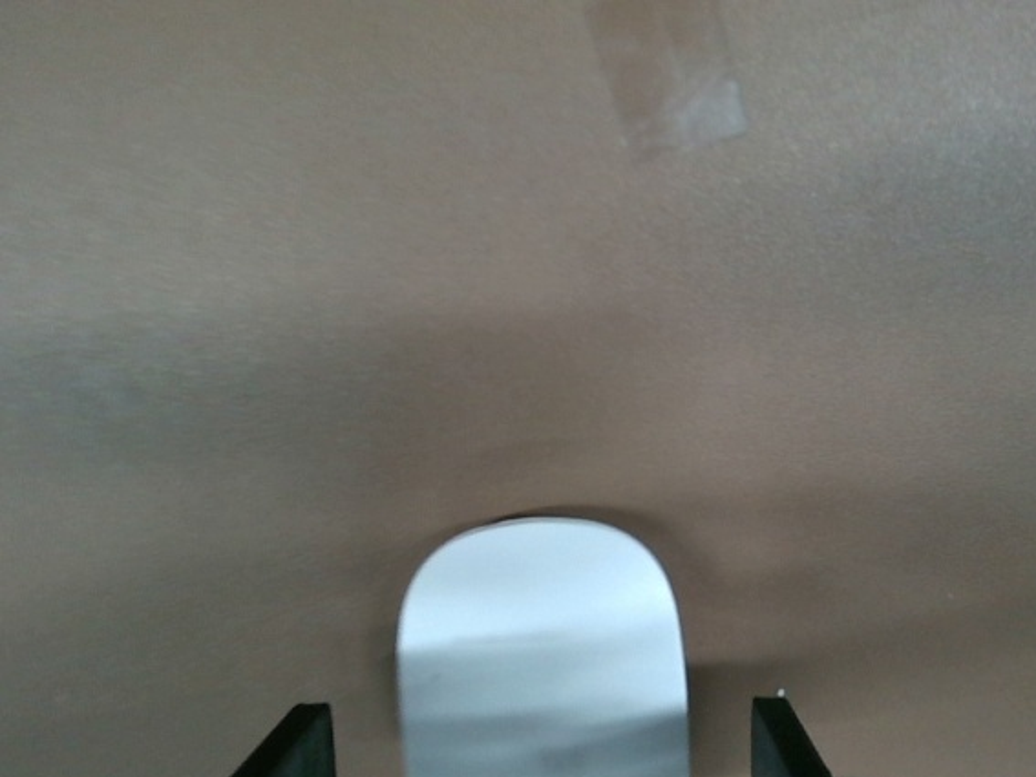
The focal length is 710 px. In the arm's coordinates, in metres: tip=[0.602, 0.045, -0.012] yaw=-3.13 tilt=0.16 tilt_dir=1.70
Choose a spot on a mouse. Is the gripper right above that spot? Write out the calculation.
Mouse: pixel (543, 695)
Spot straight below the gripper: (545, 714)
Error right in the image ≈ 0.000 m
Error up in the image ≈ 0.013 m
Image right, in the arm's axes = (cos(yaw), sin(yaw)) = (cos(-3.13), sin(-3.13)) = (-1.000, -0.012)
Image up, in the arm's axes = (-sin(yaw), cos(yaw)) = (0.012, -1.000)
Move = error right * image right + error up * image up = 0.000 * (-1.000, -0.012) + 0.013 * (0.012, -1.000) = (0.000, -0.013) m
Target = tip + move = (0.602, 0.045) + (0.000, -0.013) = (0.602, 0.032) m
Length of the move = sqrt(0.000^2 + (-0.013)^2) = 0.013 m
Lined up (within 0.02 m)? 0.013 < 0.02, so yes
